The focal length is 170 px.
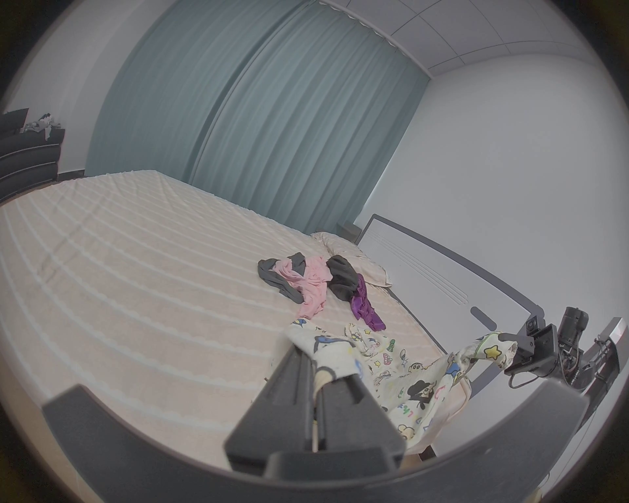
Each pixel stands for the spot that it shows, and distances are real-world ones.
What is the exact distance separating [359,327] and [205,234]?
0.708m

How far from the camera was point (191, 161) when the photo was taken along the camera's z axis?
1.241 m

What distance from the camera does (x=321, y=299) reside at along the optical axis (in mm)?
552

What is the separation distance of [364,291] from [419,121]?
76.65 inches

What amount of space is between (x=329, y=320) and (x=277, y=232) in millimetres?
750

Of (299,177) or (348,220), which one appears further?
(348,220)

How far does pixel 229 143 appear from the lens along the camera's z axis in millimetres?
1273

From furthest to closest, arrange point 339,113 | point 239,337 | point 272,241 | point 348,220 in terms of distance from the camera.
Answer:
point 348,220 → point 339,113 → point 272,241 → point 239,337

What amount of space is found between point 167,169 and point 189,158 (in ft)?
0.816

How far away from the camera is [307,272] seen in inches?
24.20

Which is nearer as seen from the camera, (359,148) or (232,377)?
(232,377)

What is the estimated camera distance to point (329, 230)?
195.5 cm

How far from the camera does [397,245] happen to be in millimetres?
1191

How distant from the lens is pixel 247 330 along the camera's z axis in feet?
1.163

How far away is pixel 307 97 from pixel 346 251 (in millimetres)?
1459

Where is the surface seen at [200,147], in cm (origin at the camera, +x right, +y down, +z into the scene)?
(-101.4, -94.2, 121.3)

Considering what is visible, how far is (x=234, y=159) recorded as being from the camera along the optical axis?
1.342m

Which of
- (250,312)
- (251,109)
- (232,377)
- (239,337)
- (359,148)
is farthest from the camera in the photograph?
(359,148)

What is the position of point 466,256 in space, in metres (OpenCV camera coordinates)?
(0.817, 0.028, 0.710)

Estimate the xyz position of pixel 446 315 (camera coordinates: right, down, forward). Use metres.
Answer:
(0.687, 0.329, 0.704)

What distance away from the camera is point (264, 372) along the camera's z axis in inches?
11.07

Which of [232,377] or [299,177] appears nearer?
[232,377]

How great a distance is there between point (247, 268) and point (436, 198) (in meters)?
1.263
